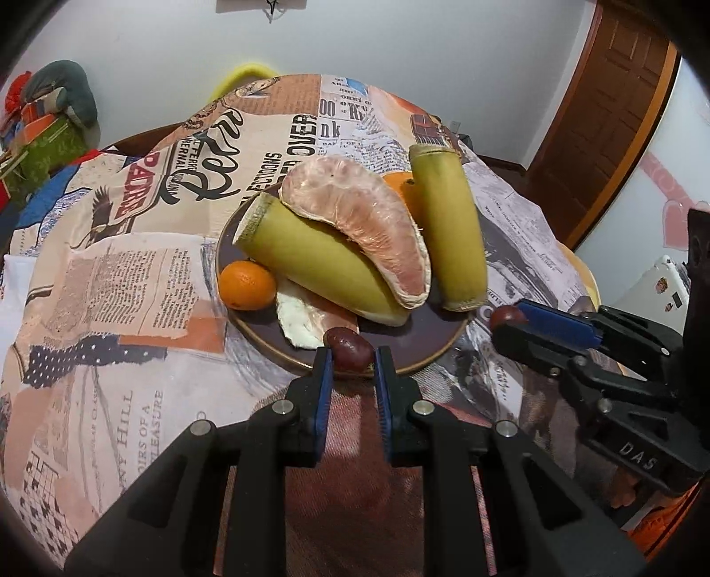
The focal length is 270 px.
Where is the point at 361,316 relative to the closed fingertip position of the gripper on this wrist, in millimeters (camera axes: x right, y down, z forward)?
(3, -17, 32)

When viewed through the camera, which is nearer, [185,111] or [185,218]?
[185,218]

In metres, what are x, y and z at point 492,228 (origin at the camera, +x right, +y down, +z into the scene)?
(0.152, -0.064, 0.273)

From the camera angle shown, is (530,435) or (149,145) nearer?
(530,435)

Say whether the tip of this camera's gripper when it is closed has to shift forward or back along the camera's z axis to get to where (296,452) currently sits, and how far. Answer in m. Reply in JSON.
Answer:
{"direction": "back", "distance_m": 0.065}

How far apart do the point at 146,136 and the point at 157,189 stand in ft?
2.067

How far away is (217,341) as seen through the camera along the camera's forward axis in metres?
0.147

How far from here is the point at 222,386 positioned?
5.22 inches

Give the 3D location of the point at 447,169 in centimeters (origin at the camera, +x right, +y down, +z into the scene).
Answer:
(5.7, -7.4, 15.4)

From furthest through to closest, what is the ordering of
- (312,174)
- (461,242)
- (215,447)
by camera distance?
(461,242)
(312,174)
(215,447)

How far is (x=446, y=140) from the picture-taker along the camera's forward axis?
17.65 inches

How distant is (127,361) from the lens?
0.117 meters

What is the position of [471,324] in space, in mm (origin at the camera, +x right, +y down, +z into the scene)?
(85, 28, 187)

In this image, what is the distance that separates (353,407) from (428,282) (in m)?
0.083

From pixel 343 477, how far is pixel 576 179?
2235mm

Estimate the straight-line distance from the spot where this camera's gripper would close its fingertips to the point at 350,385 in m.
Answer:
0.031

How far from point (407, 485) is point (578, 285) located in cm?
32.7

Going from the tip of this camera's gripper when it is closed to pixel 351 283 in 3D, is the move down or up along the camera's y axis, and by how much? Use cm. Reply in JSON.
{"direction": "up", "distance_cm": 3.6}

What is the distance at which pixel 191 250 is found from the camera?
7.01 inches

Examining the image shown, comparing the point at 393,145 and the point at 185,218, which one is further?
the point at 393,145

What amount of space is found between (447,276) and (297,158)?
27.7cm

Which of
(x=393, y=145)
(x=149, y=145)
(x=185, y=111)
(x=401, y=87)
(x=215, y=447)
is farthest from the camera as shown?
(x=401, y=87)

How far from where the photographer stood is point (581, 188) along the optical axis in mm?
1364

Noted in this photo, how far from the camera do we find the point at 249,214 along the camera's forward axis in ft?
0.417

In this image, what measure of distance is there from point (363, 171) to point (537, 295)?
0.202 meters

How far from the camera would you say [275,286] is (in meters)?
0.148

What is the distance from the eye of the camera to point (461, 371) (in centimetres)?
16.4
